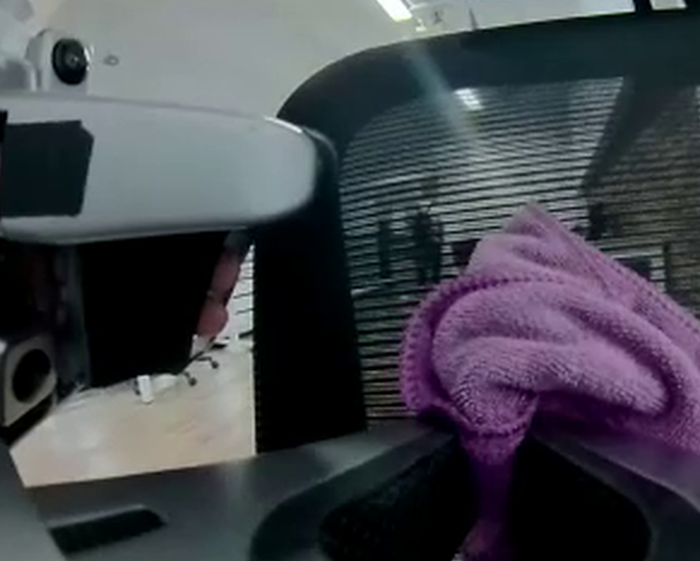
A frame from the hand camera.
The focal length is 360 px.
The purple cloth at (588, 347) lies at roughly 81 mm from the camera.
distance from the purple cloth at (588, 347) to pixel (448, 102) is roughly 153 mm
In the depth comparison of pixel (482, 449) and pixel (525, 34), the closer one is pixel (482, 449).
The distance between the lens and pixel (448, 102) is 179 mm.
Measured from the camera, the farther of pixel (364, 275) and pixel (436, 331) is pixel (364, 275).
The distance separating pixel (436, 331) and pixel (482, 449) is roughly 35 mm.
Pixel (501, 256) is at a depth of 104 mm.
